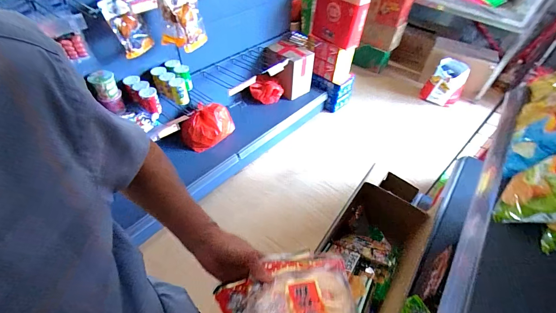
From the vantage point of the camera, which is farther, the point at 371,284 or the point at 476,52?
the point at 476,52

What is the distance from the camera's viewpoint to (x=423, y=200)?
4.409 feet

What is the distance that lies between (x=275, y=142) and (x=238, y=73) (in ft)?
1.629

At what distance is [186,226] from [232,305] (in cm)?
14.5

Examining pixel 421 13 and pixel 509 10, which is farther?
pixel 421 13

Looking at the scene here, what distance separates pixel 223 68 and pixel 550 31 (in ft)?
7.406

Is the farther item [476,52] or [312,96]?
[476,52]

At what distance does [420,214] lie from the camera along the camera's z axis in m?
0.897

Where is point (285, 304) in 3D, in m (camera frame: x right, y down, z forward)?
(0.011, 0.212, 0.390)

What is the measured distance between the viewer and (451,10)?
2.196 metres

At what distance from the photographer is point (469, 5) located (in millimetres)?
2112

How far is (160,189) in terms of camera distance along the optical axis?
0.415 meters

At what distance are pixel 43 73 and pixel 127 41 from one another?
105.2 centimetres

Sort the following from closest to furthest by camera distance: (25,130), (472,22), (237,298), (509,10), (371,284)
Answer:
(25,130), (237,298), (371,284), (509,10), (472,22)

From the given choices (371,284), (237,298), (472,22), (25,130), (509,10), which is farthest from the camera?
(472,22)

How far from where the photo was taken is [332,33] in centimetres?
172.0

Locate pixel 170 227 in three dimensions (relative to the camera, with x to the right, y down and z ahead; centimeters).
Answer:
(-17.1, 11.3, 43.5)

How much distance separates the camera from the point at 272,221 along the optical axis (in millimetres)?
1480

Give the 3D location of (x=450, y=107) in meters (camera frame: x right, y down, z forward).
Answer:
(1.291, -0.366, 2.042)

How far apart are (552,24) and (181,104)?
248.6 cm

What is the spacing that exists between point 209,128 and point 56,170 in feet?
4.290

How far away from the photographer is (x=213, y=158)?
150.4 cm

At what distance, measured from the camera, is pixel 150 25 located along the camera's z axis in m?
1.105
